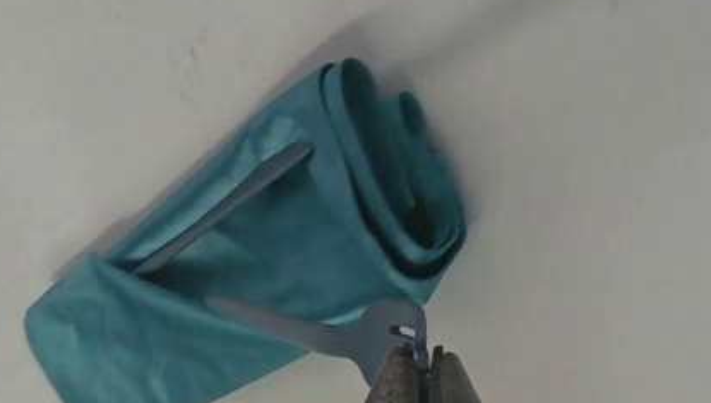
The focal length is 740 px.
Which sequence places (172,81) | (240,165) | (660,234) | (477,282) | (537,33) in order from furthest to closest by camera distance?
(172,81), (240,165), (477,282), (537,33), (660,234)

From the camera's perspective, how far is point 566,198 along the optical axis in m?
0.256

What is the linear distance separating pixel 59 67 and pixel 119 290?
0.417ft

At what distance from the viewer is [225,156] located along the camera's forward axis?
32.6 cm

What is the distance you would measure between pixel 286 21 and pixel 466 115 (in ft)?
0.303

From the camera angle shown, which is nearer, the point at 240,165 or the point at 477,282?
the point at 477,282

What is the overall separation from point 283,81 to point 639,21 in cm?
15.0

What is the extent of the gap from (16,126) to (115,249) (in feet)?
0.387

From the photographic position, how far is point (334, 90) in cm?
27.4

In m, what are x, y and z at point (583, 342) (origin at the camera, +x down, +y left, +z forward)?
(0.050, -0.082, 0.256)

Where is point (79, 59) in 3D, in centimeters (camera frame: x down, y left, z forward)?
(-7.1, 13.8, 39.9)

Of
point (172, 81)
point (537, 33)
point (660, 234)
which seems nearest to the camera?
point (660, 234)

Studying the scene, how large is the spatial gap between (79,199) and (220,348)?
133mm

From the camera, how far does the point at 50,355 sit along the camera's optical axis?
396 mm

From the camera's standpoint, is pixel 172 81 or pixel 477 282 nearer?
pixel 477 282

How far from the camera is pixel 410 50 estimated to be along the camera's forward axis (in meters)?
0.287

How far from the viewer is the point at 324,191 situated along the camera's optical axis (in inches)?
11.34

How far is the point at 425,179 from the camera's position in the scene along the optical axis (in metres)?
0.273

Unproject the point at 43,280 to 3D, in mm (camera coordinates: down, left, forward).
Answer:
(46, 177, 440)

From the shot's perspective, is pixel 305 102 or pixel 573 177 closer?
pixel 573 177

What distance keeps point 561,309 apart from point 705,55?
0.320ft

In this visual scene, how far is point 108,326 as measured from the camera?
375 mm

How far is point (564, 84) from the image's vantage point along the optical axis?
0.831 feet
